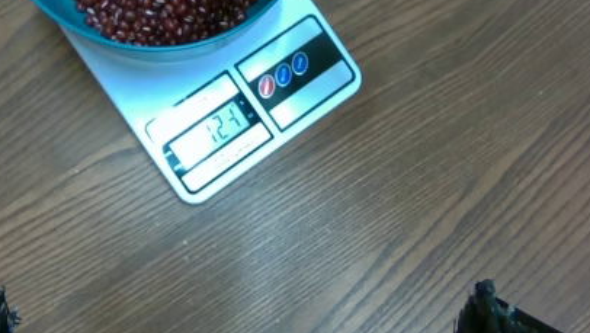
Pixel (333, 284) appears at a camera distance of 32.8 centimetres.
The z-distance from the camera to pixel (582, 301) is 36.0 centimetres.
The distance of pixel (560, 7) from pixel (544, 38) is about 3.1 centimetres.
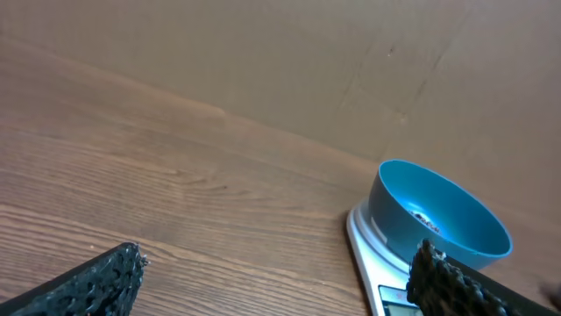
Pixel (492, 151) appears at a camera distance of 67.0 centimetres.
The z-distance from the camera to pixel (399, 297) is 30.5 centimetres.
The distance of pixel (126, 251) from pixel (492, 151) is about 80.2 centimetres.
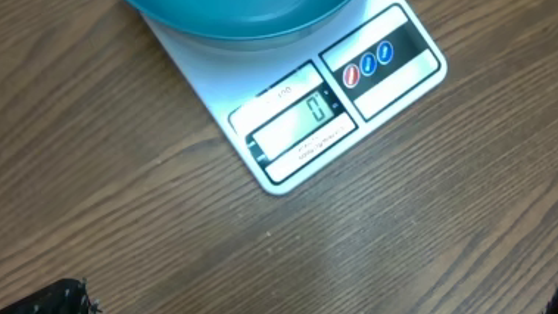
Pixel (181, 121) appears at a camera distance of 33.3 centimetres.
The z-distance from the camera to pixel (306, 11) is 29.7 centimetres.
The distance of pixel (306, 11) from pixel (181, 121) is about 11.3 centimetres.
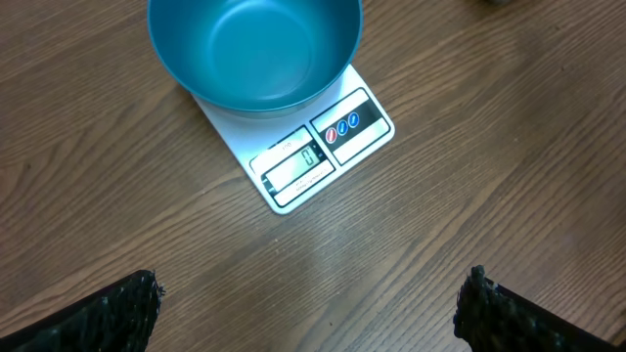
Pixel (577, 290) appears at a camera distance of 33.1 centimetres.
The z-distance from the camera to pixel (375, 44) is 36.2 centimetres.
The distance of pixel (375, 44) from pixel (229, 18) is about 16.1 centimetres.
